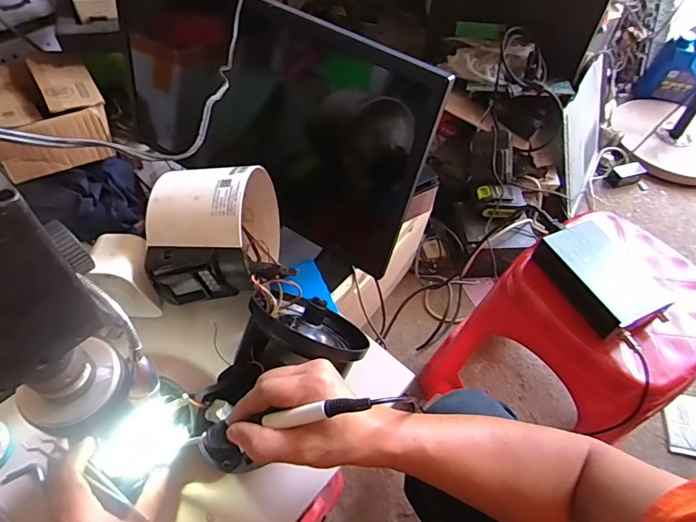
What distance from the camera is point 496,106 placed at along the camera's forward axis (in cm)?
118.6

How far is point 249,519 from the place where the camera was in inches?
16.94

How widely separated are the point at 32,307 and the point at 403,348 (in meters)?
0.93

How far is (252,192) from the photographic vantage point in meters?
0.58

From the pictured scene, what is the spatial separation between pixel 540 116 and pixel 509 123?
0.08 metres

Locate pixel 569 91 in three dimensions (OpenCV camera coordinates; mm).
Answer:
(548, -418, 1112)

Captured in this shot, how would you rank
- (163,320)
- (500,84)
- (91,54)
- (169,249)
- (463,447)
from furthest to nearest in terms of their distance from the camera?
(500,84) > (91,54) > (163,320) > (169,249) > (463,447)

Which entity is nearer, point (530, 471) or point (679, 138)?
point (530, 471)

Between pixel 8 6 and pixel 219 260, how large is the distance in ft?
3.67

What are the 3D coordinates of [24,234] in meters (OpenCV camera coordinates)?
(-0.116, -0.009, 0.161)

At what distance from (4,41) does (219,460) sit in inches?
49.68

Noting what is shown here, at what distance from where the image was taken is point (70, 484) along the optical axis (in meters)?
0.35

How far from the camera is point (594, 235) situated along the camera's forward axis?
660 millimetres

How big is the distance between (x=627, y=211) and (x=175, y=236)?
4.505 ft

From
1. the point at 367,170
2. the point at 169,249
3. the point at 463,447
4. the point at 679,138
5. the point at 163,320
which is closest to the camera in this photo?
the point at 463,447

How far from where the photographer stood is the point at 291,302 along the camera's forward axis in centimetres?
52.4

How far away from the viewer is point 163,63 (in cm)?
100.8

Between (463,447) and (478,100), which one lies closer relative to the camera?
(463,447)

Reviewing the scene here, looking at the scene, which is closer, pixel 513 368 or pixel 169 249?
pixel 169 249

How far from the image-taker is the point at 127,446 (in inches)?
18.29

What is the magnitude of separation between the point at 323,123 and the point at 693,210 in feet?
4.05

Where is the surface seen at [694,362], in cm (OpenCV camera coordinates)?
(45.0, 13.2, 58.4)

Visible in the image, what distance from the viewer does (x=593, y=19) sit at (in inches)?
47.72
